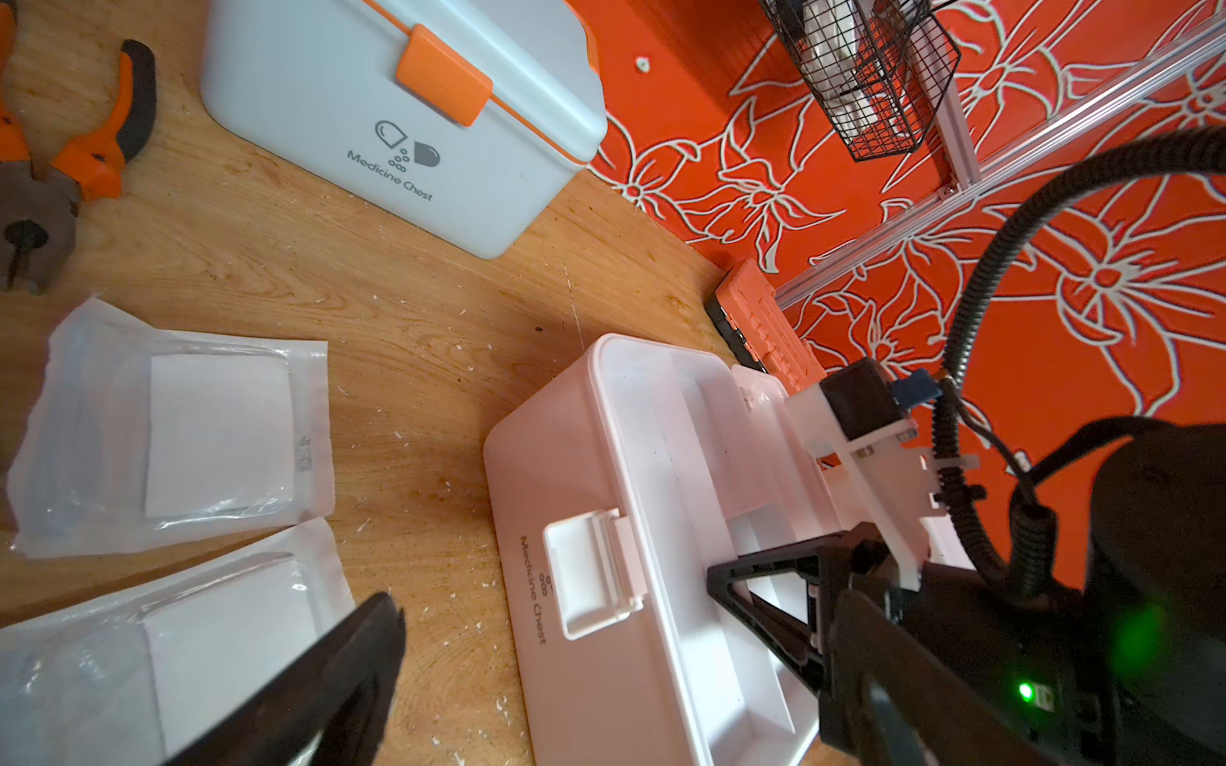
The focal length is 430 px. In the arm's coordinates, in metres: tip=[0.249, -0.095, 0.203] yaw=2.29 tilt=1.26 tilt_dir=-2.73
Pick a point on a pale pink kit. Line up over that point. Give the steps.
Pale pink kit: at (576, 696)
Spot straight below the gripper: (350, 674)
Error right in the picture ≈ 0.098 m
Error up in the picture ≈ -0.006 m
Picture right, in the arm's axes = (cos(yaw), sin(yaw)) = (cos(2.29), sin(2.29)) = (-0.659, 0.752)
Picture up, in the arm's axes = (-sin(yaw), cos(yaw)) = (-0.752, -0.659)
Move = error right · picture right + error up · picture up = 0.098 · (-0.659, 0.752) + (-0.006) · (-0.752, -0.659) = (-0.060, 0.078) m
Target = tip + move = (0.249, -0.095) + (-0.060, 0.078) = (0.189, -0.017) m
Distance to move = √((-0.060)² + 0.078²) = 0.098 m
Lined up before moving (within 0.02 m)? 0.098 ≥ 0.02, so no
